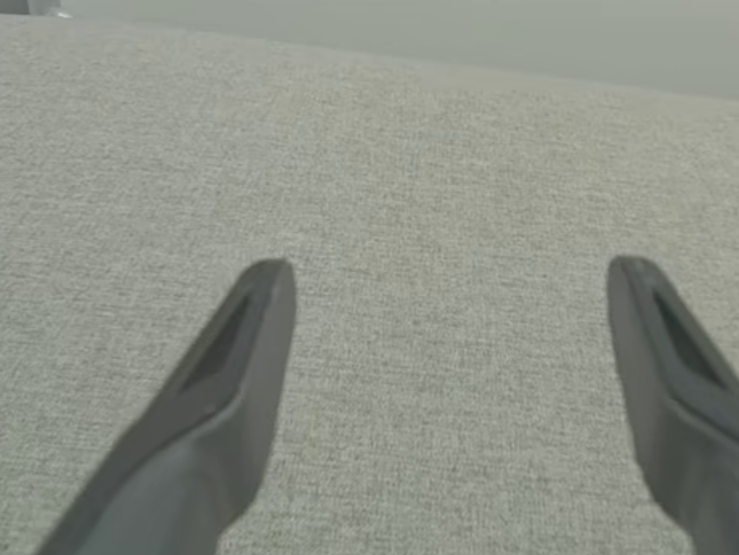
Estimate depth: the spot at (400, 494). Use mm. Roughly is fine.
204mm

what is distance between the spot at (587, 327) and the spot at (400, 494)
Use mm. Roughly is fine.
88mm

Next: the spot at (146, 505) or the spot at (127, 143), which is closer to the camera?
The spot at (146, 505)

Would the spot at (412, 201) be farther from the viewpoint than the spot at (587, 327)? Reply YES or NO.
YES

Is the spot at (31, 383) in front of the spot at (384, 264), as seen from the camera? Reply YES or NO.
YES

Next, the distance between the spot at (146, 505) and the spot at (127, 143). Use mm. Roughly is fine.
267mm

